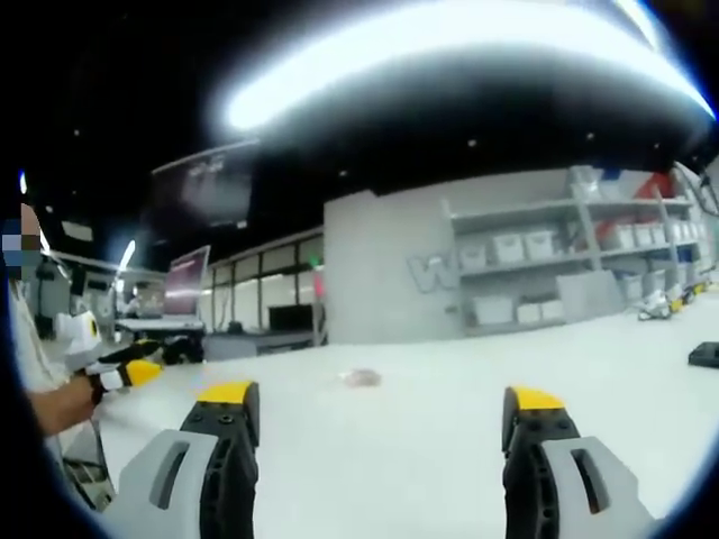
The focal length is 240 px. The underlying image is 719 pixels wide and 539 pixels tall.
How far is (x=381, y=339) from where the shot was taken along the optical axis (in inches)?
116.07

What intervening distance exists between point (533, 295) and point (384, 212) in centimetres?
221.4

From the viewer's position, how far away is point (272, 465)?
0.158 m

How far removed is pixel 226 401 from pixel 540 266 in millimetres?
3061

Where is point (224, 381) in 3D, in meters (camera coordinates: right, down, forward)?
(-0.356, 0.244, 0.440)

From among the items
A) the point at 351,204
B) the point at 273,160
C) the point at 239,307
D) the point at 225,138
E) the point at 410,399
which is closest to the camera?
the point at 410,399

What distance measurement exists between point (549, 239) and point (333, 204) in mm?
2885

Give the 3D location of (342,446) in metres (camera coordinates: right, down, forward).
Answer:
(-0.036, 0.185, 0.212)

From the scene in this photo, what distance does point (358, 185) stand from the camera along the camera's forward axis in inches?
127.29

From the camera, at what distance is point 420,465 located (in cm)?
16.4

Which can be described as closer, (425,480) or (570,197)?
(425,480)

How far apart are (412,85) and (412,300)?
7.954ft

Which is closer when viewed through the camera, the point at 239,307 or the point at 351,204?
the point at 351,204

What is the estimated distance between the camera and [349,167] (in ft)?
9.364

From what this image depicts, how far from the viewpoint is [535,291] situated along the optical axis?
7.717 ft

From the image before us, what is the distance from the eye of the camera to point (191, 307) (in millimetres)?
582

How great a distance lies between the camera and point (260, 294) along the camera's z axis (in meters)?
4.276

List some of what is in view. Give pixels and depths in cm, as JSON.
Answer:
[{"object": "table", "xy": [427, 438], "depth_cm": 21.8}, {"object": "bag", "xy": [361, 377], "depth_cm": 45.6}]
